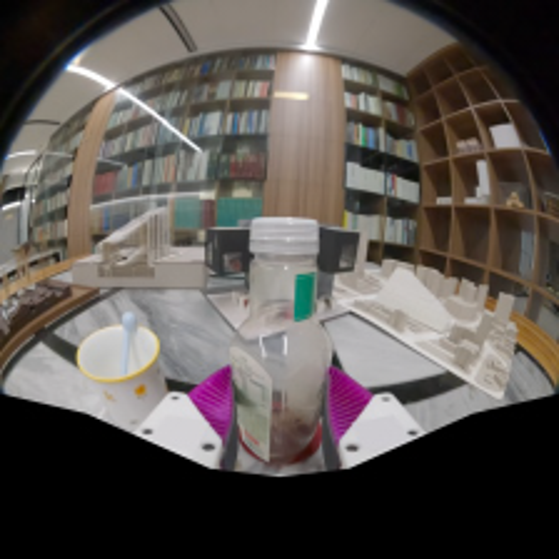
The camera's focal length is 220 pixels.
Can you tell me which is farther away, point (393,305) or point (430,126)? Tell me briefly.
That would be point (430,126).
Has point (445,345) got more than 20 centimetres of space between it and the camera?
yes
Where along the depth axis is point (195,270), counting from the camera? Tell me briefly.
61.5 centimetres, roughly.
